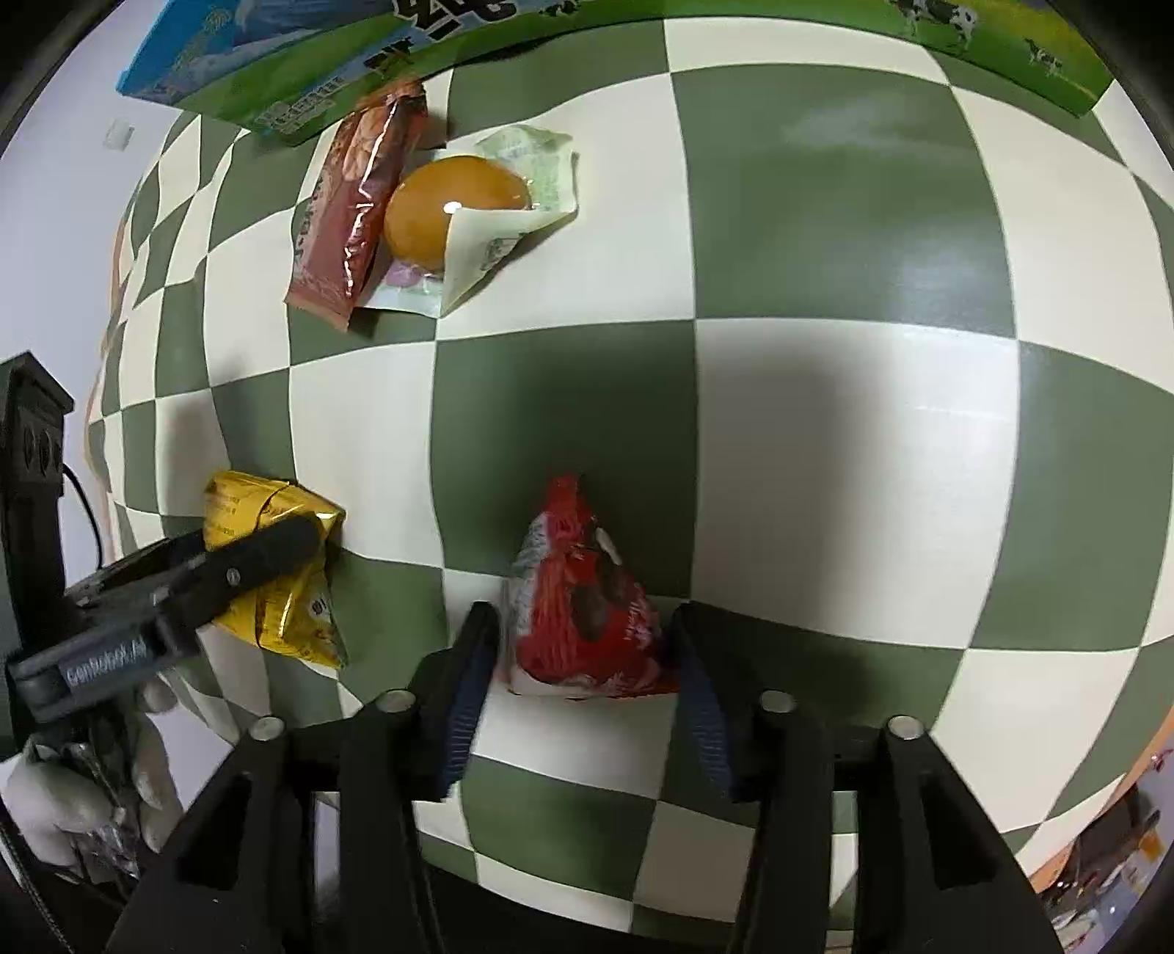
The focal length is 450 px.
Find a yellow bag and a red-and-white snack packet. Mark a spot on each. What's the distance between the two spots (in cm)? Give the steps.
Yellow bag: pixel (287, 617), depth ~ 13.6 cm
Red-and-white snack packet: pixel (580, 624), depth ~ 9.2 cm
Offset across the image ~ 11.0 cm
Depth offset = 13.6 - 9.2 = 4.4 cm
Total distance = sqrt(offset across the image**2 + depth offset**2) = sqrt(11.0**2 + 4.4**2) = 11.8 cm
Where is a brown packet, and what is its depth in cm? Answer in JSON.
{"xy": [360, 173], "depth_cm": 10.1}
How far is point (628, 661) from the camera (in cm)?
9.5
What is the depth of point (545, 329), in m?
0.11
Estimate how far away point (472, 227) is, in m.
0.10
